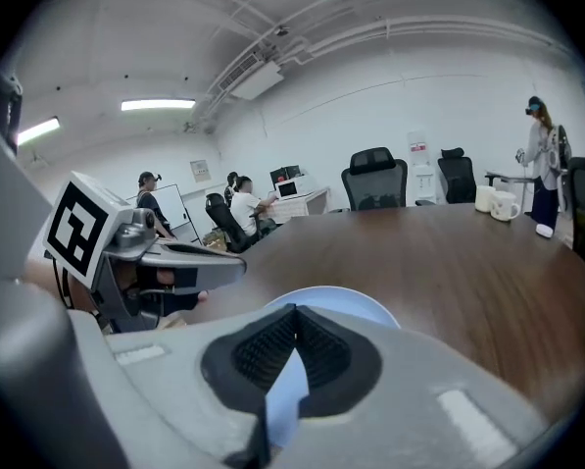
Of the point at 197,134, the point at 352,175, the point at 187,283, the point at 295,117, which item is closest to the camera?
the point at 187,283

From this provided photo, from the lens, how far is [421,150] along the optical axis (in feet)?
5.582

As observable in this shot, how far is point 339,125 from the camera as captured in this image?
88.79 inches

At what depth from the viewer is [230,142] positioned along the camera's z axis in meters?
3.613

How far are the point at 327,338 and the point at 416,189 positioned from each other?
9.165 ft

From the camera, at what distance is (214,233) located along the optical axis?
3.653 m

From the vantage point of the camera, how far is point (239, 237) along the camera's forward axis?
1960 millimetres

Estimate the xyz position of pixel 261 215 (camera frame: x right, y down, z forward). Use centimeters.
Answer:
(-50.9, -31.0, 237.6)

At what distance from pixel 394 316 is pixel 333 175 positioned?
9.327ft

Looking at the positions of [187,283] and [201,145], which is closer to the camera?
[187,283]

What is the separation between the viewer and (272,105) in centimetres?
265.1

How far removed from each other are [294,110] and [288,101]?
10.34 inches

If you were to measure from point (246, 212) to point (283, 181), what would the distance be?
718mm

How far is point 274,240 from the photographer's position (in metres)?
0.691

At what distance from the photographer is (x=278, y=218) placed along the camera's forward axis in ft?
7.346

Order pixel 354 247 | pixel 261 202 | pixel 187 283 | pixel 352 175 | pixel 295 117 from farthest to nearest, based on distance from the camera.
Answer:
1. pixel 295 117
2. pixel 261 202
3. pixel 352 175
4. pixel 354 247
5. pixel 187 283

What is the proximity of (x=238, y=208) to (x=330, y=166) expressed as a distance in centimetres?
186.8

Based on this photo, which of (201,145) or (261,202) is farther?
(201,145)

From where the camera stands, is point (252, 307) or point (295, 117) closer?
point (252, 307)

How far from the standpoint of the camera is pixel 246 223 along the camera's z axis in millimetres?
2042

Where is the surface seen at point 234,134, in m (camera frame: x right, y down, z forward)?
(-1.577, -2.701, 3.450)

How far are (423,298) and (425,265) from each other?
4.27 inches

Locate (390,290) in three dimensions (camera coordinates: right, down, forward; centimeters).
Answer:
(19.9, 11.6, 26.2)
